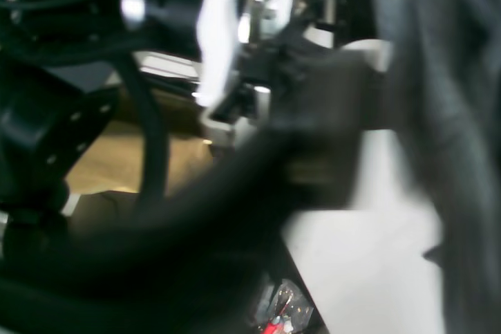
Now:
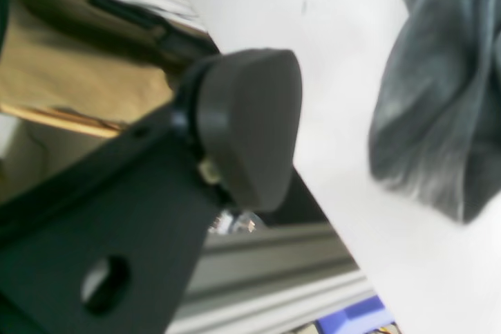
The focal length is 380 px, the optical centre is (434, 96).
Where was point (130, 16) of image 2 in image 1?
[176, 89]
